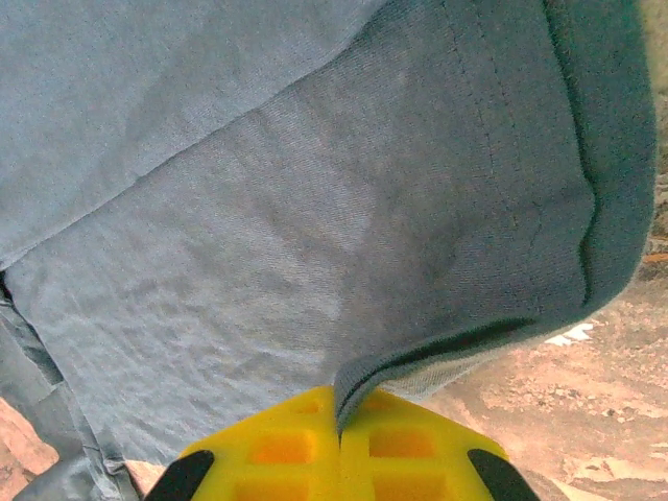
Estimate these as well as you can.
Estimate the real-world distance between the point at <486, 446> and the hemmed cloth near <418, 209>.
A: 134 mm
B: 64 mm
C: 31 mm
B
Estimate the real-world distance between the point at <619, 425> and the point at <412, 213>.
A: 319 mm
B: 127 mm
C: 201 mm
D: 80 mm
D
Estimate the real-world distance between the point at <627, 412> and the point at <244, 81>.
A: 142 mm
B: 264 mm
A
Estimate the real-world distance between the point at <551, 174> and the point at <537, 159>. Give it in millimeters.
5 mm
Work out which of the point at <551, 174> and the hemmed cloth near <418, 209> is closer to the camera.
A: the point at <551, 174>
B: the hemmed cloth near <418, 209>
A
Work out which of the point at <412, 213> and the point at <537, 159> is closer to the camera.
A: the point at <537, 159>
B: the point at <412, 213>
A
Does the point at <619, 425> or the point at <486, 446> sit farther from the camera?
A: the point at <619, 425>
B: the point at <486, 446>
A
